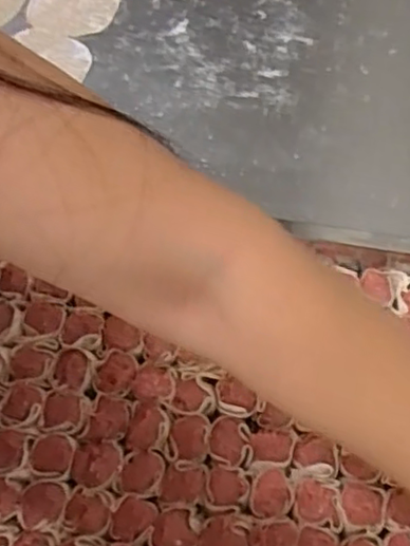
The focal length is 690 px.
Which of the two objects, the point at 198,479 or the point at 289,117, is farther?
the point at 289,117

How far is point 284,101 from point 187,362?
266mm

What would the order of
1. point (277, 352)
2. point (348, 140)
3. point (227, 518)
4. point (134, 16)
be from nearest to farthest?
point (277, 352)
point (227, 518)
point (348, 140)
point (134, 16)

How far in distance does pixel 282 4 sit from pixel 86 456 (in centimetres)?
46.3

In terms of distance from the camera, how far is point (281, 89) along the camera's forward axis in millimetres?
619

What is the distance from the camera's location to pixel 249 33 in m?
0.649

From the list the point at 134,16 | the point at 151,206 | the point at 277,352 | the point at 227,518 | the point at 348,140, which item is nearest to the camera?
the point at 151,206

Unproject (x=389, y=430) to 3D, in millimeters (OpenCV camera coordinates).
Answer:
(77, 66, 288)

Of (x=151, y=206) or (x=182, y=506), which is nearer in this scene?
(x=151, y=206)

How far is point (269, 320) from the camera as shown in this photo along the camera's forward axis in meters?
0.273

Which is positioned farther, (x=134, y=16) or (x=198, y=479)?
(x=134, y=16)

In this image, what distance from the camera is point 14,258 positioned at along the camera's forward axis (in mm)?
249

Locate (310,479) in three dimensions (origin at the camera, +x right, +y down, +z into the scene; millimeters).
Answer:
(69, 135, 453)

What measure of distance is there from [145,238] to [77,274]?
2.9cm

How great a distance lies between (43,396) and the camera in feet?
1.544

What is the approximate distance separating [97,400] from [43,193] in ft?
0.892

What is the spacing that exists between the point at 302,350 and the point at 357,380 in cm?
2.5

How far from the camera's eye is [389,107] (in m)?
0.606

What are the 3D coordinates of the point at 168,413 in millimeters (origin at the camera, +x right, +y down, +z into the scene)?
(-24, 95, 470)

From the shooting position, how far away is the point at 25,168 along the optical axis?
223 millimetres

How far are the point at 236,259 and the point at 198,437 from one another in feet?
0.753

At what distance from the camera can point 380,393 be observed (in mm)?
278

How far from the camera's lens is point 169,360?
48.4 centimetres
